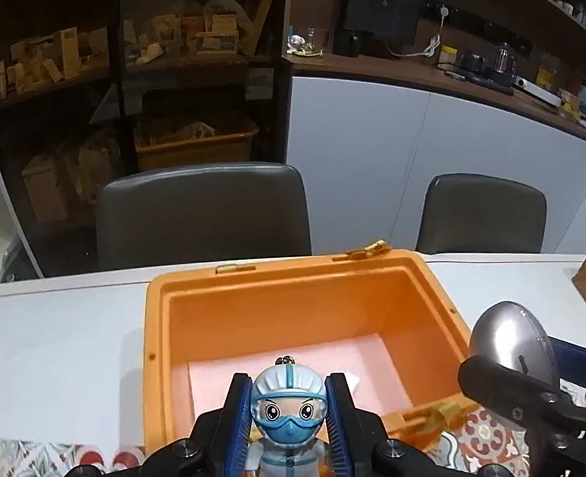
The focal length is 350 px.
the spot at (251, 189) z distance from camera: 23.5 inches
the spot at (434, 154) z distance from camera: 39.1 inches
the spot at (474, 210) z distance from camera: 25.0 inches
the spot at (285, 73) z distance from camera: 31.4 inches
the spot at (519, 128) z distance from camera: 38.8 inches
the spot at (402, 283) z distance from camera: 15.2 inches
